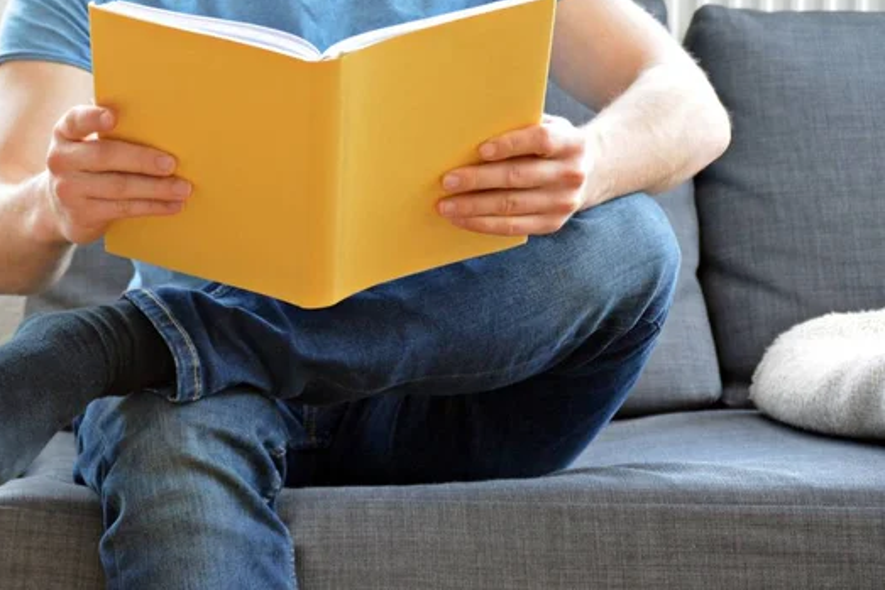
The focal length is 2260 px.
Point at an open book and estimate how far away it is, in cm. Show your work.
Position in the image: (317, 137)
Edges: (114, 137), (537, 117)
Size in the image = √((537 - 114)² + (137 - 117)²) = 423 px
True size ≈ 34.1 cm
Distance = focal length × true size / size in the image = 2260 × 34.1 / 423 = 182.2 cm
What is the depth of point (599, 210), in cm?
205.2
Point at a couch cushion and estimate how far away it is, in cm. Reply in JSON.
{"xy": [689, 316], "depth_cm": 273.8}
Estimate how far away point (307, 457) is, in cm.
218.4
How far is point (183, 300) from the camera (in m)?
1.963
